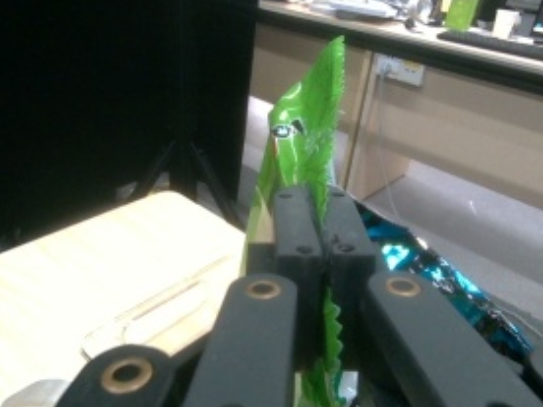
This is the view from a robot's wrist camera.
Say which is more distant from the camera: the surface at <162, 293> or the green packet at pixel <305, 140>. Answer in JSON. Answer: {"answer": "surface at <162, 293>"}
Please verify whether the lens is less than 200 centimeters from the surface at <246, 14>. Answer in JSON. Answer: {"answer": true}
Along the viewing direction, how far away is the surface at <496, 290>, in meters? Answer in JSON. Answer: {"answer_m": 1.476}
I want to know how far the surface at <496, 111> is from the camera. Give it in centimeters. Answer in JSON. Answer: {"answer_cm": 130.1}
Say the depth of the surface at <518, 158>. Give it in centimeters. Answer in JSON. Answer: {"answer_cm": 131.3}
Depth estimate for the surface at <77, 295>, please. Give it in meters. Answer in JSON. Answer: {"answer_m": 0.427}
